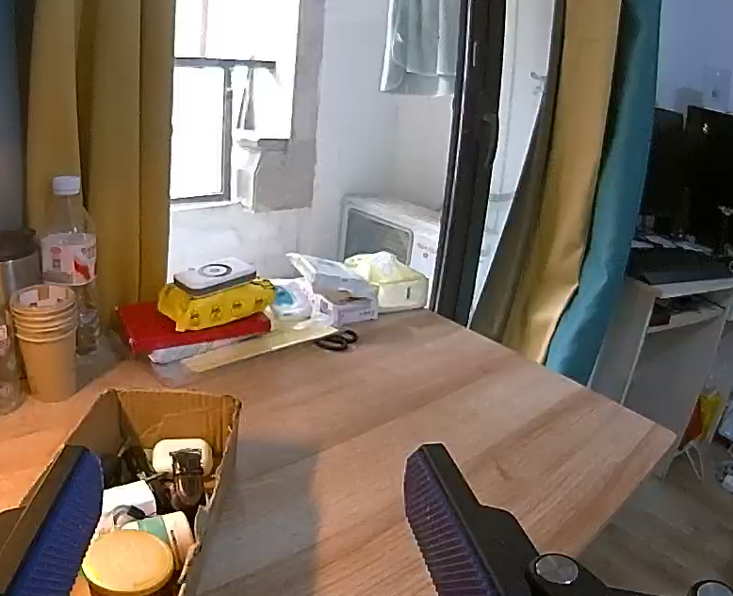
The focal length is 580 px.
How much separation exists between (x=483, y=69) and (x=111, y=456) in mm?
1128

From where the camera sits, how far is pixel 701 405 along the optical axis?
173.6 centimetres

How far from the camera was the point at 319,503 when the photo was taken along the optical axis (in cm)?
47.7

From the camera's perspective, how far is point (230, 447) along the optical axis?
1.480ft

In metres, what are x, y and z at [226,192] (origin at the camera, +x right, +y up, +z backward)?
(-0.595, 0.455, -2.431)

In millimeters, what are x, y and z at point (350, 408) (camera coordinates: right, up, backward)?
(-16, -119, -622)

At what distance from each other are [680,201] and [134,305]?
5.578ft

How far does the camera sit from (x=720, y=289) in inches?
58.04

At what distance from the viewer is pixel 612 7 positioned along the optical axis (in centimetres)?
106.0

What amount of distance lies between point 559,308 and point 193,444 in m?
0.99

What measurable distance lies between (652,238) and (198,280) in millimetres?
1424

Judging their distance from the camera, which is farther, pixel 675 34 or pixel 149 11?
pixel 675 34

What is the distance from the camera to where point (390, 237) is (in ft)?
8.26

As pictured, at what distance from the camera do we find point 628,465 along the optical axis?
0.56m

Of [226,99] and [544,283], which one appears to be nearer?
[544,283]

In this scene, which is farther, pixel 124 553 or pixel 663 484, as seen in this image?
pixel 663 484

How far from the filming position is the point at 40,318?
20.07 inches

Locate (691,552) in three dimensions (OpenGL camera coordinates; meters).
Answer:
(0.963, -0.698, -1.363)

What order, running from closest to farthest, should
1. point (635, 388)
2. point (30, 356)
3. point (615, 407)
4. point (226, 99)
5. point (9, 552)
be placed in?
point (9, 552) < point (30, 356) < point (615, 407) < point (635, 388) < point (226, 99)

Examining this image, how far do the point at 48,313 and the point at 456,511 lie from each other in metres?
0.53

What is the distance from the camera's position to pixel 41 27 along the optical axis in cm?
49.5

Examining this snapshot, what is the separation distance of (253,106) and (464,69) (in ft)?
4.20

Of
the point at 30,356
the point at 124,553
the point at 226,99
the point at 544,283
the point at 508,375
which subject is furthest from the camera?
the point at 226,99
